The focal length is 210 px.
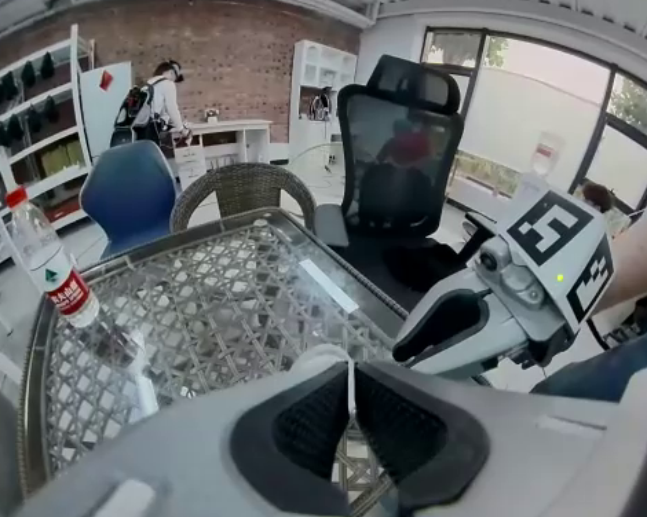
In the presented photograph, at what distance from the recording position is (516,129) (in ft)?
5.542

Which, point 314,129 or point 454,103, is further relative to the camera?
point 314,129

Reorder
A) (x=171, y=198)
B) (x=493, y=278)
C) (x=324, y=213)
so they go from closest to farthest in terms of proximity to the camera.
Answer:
1. (x=493, y=278)
2. (x=324, y=213)
3. (x=171, y=198)

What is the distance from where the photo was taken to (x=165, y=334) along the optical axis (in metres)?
0.264

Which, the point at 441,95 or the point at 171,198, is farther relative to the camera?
the point at 171,198

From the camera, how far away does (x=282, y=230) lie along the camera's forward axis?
19.10 inches

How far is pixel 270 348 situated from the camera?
265 mm

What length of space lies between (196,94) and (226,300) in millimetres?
3200

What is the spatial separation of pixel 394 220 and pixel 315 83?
3153mm

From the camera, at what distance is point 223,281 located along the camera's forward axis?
35.5cm

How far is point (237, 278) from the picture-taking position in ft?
1.191

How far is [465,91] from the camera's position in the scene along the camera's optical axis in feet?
6.613

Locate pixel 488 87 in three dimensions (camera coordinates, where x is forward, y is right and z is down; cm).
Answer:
(174.9, 209.0, -232.3)

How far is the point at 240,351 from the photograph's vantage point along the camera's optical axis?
10.18 inches

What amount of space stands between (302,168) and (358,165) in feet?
8.950

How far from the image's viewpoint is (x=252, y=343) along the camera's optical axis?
269 mm

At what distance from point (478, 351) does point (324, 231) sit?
41.2 cm

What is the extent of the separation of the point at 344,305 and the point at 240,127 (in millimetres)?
2795

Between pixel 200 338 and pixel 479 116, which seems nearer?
pixel 200 338

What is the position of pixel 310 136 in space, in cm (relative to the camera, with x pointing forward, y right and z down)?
(286.5, -23.0, -182.1)

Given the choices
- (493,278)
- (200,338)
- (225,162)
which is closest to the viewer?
(493,278)

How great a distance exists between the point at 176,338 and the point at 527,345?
404 mm

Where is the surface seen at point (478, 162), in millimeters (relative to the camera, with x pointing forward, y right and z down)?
(2287, 2144, -1380)
